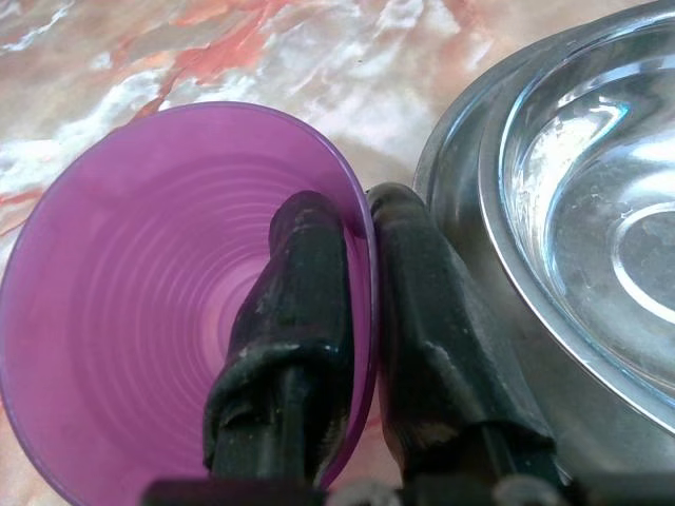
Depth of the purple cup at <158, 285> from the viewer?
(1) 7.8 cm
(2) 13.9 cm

2

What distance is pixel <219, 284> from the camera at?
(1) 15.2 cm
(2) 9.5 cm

1

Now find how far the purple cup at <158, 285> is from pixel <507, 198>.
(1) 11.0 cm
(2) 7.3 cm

1

